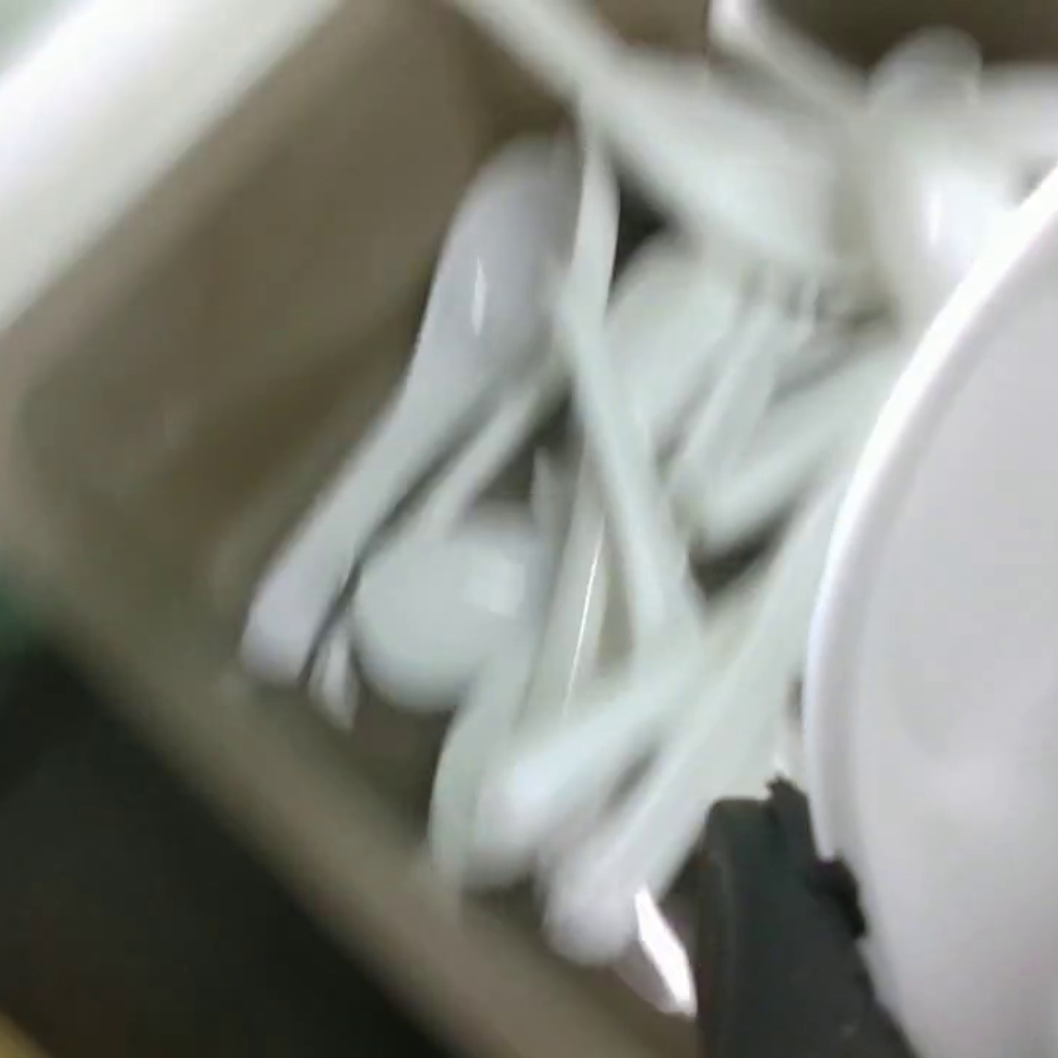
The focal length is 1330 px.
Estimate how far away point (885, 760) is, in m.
0.105
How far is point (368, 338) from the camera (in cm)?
36.2
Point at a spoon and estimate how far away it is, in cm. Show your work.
Position in the image: (506, 244)
Opposite edges: (285, 681), (564, 152)
Span in the image = sqrt((564 - 285)**2 + (681 - 152)**2) = 598 px
Actual span ~ 15.5 cm
Depth = focal length * actual span / span in the image = 1330 * 15.5 / 598 = 34.5 cm
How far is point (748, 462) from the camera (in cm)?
31.5
